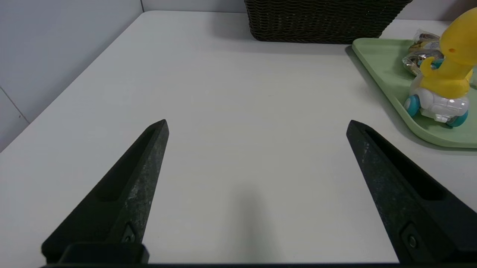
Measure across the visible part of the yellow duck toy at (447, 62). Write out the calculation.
Physical size ≈ 10.3 cm
Opposite edges: (433, 118), (459, 16)
Size in the image = √((459 - 433)² + (118 - 16)²) = 105 px
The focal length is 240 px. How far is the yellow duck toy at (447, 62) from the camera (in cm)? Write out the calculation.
Depth = focal length · physical size / size in the image = 240 · 10.3 / 105 = 23.5 cm
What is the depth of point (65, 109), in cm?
29.1
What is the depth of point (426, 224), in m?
0.07
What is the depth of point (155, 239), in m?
0.18
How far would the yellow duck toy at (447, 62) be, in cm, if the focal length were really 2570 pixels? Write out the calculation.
Depth = focal length · physical size / size in the image = 2570 · 10.3 / 105 = 252.1 cm
